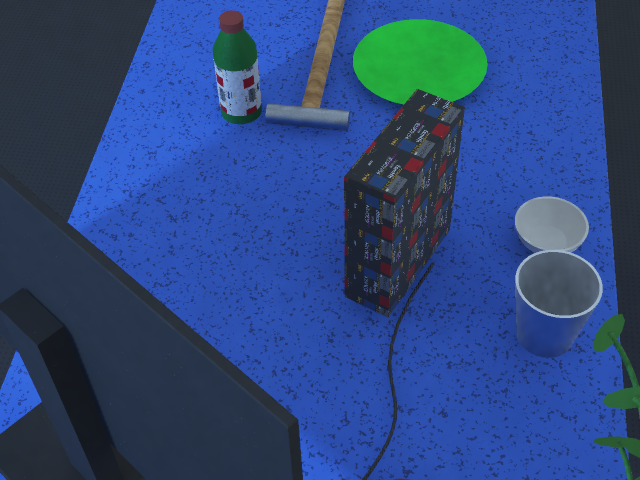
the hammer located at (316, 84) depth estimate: 131.7 centimeters
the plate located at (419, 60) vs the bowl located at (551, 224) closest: The bowl
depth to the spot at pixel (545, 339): 102.3 centimeters
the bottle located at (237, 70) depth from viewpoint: 123.5 centimeters
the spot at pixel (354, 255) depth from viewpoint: 104.7 centimeters
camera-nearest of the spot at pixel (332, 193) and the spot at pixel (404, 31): The spot at pixel (332, 193)
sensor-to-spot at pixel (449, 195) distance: 111.2 centimeters
